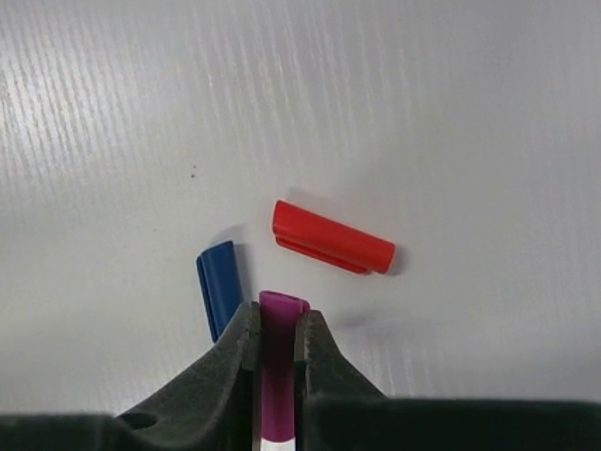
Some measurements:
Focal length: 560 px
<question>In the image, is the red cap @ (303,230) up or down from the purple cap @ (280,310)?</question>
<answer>up</answer>
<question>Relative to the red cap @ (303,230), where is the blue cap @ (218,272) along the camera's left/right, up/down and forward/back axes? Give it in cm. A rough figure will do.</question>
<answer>left: 3, then down: 1, then forward: 0</answer>
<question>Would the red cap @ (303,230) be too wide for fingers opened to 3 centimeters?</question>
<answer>no</answer>
